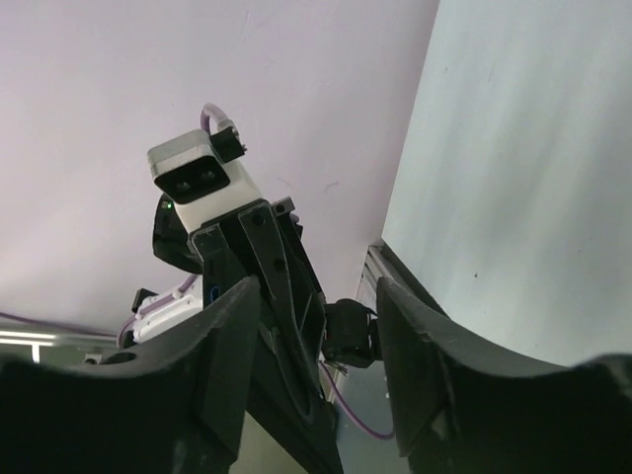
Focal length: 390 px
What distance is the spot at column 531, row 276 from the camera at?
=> Close to 0.375 m.
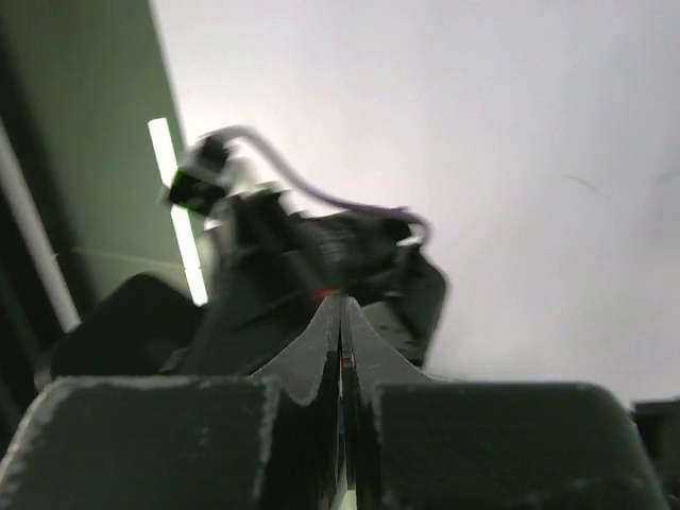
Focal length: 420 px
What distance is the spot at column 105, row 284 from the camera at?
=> Close to 1.543 m.
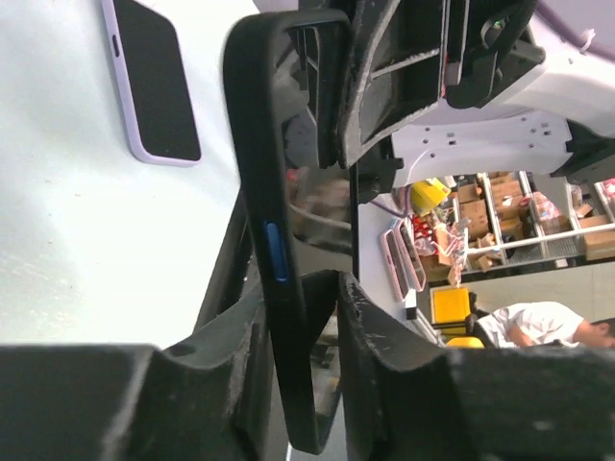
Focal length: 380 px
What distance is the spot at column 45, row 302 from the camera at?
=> Close to 0.229 m.
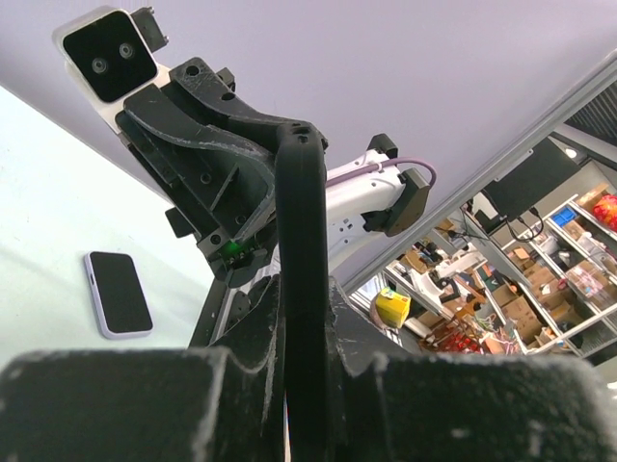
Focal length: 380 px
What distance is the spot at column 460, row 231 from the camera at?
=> Close to 1.140 m.
